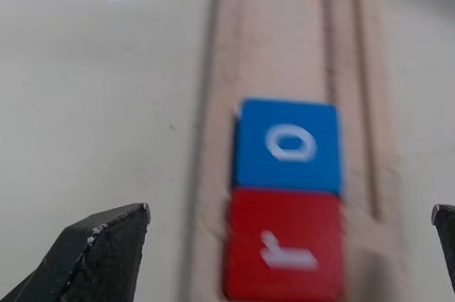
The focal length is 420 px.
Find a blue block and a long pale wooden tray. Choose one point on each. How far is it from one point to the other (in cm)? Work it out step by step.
Blue block: at (288, 145), depth ≈ 12.3 cm
Long pale wooden tray: at (297, 31), depth ≈ 15.0 cm
Offset across the image ≈ 4.5 cm
Depth offset = 15.0 − 12.3 = 2.7 cm
Distance = √(offset across the image² + depth offset²) = √(4.5² + 2.7²) = 5.2 cm
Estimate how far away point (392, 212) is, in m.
0.122
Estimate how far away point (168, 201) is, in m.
0.117
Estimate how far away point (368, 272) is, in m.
0.114
